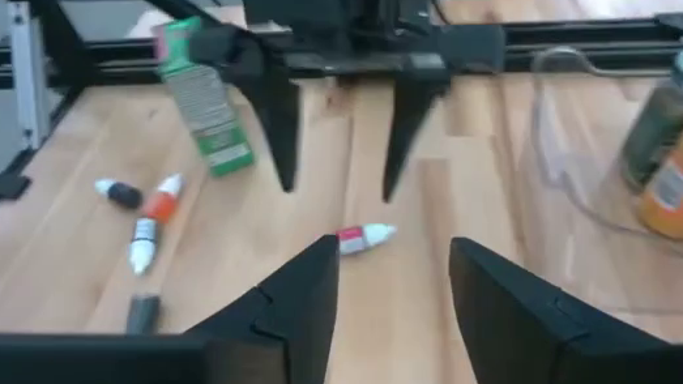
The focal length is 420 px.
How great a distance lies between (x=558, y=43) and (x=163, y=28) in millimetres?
414

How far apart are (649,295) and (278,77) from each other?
29.2 cm

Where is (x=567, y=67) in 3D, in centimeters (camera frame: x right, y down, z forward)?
(25.1, -13.8, 45.0)

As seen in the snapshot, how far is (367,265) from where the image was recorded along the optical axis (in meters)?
0.329

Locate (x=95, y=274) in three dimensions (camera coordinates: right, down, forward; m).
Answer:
(-0.198, 0.067, 0.353)

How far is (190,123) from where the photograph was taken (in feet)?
1.158

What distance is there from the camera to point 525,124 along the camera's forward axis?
1.332 ft

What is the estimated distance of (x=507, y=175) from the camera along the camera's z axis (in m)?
0.368

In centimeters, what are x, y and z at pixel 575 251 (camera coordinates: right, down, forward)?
(17.9, 4.5, 31.5)

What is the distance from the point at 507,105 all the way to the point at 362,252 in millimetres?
226

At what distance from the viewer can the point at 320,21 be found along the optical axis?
0.180m

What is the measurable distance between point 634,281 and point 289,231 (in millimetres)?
264

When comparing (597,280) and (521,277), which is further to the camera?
(597,280)

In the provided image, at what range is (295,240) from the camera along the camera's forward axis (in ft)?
1.152

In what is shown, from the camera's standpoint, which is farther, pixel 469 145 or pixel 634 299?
pixel 469 145

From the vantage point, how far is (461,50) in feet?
0.676

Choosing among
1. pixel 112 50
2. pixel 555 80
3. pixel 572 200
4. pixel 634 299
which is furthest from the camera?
pixel 112 50

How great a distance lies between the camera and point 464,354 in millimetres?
278

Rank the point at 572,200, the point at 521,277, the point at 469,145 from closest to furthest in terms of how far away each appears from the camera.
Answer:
the point at 521,277, the point at 572,200, the point at 469,145

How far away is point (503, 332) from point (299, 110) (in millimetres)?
225

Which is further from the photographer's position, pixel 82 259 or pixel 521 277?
pixel 82 259

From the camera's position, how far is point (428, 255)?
1.078 feet

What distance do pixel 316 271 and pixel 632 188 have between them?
35.6 centimetres
